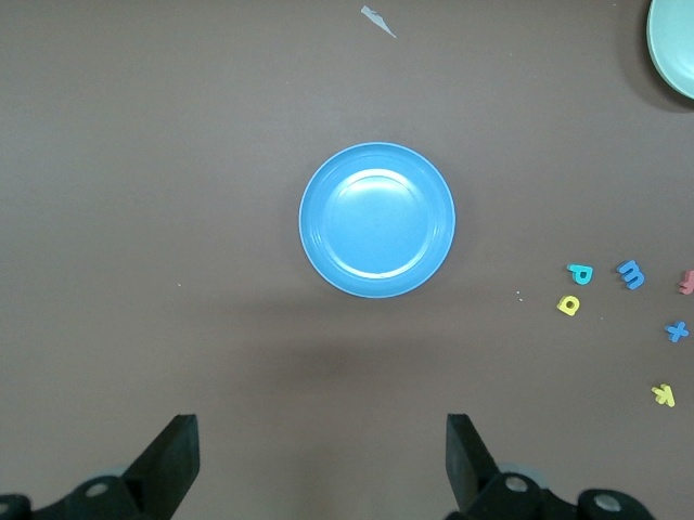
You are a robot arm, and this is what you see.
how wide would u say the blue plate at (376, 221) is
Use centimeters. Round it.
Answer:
20cm
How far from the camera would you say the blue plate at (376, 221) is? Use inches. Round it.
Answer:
22in
